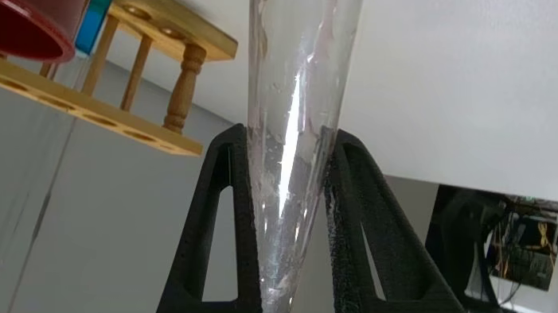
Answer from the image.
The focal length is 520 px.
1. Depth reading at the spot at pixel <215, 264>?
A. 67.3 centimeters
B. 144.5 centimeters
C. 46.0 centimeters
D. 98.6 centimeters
A
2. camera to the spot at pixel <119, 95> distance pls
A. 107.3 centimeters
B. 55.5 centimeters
B
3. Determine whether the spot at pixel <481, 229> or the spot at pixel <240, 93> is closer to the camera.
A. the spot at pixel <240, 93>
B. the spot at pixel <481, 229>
A
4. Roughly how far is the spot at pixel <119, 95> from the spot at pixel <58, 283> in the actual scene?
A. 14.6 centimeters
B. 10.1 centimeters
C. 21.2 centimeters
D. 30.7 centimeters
C
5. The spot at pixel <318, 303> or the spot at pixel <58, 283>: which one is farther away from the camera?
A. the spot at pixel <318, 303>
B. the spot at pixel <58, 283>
A
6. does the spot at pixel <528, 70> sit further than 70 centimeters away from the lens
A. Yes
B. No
B
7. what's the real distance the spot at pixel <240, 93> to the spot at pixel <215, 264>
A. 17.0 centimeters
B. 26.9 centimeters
B
